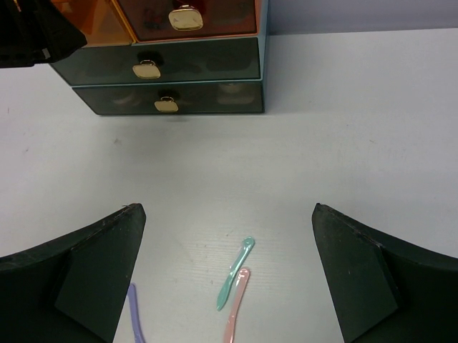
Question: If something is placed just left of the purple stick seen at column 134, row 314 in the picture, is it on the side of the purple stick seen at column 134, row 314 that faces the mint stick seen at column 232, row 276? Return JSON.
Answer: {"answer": "no"}

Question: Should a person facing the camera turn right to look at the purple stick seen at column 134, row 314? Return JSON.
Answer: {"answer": "yes"}

